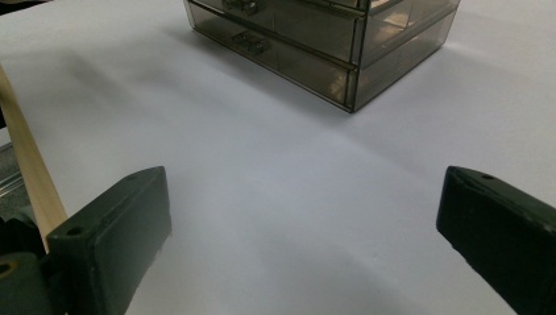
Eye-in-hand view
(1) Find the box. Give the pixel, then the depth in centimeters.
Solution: <315, 40>, 19.6 centimetres
